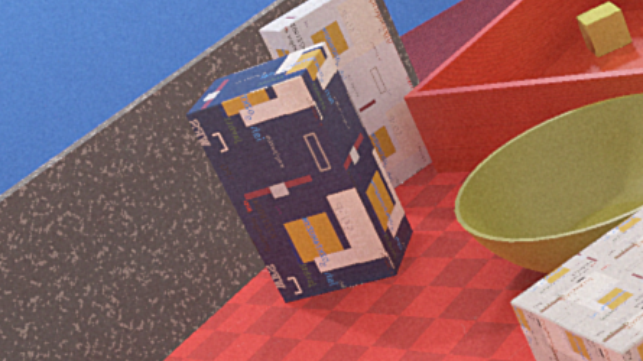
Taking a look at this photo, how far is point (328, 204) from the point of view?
33.48 inches

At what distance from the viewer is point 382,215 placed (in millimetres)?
870

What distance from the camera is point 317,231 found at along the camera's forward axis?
34.04 inches

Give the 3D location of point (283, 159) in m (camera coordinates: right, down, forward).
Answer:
(-0.027, -0.015, 0.842)

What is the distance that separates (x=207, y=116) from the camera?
0.842 metres

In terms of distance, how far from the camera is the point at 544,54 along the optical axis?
1092 mm

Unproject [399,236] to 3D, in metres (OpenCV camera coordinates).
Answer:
(0.060, 0.043, 0.890)

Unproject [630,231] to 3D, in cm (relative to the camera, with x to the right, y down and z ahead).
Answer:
(17.1, 2.8, 63.7)

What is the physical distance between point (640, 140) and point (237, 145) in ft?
0.944

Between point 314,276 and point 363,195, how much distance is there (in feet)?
0.265

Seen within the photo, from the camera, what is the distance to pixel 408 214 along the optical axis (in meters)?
0.953

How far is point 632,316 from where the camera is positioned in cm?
56.5

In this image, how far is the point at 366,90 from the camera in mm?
985

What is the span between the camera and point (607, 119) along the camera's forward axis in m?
0.829
